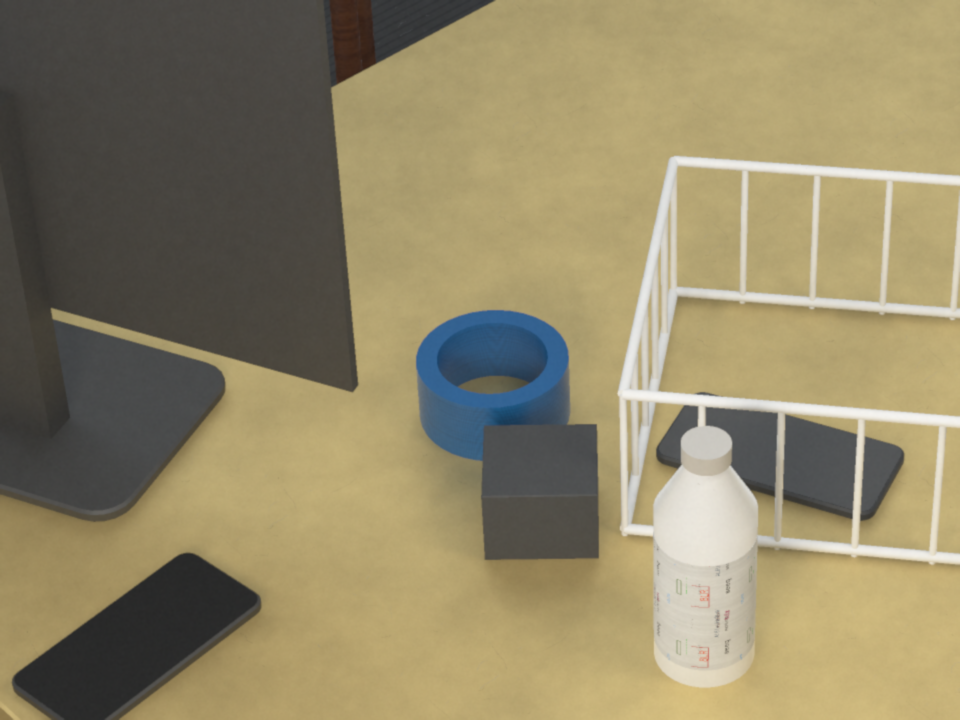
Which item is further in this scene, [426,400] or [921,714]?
[426,400]

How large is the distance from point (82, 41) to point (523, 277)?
45.9 centimetres

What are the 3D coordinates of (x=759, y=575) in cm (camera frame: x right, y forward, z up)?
(18.0, 183.6, -13.9)

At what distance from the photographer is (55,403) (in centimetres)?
194.8

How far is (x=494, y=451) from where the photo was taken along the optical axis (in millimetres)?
1855

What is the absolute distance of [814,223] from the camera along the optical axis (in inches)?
78.55

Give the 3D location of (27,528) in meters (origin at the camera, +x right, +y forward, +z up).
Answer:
(-0.302, 1.901, -0.112)

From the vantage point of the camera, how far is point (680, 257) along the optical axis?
209.7 centimetres

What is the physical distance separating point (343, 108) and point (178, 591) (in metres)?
0.559

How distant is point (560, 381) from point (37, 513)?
363 millimetres

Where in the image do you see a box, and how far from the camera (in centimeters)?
[540, 492], 182.2 centimeters

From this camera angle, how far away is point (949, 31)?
7.585 ft

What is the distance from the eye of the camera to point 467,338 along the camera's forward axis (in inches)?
77.73

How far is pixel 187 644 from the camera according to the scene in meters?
1.799

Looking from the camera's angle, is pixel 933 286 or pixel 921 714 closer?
pixel 921 714

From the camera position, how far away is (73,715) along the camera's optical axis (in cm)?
175.6

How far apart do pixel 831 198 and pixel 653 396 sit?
1.362 feet
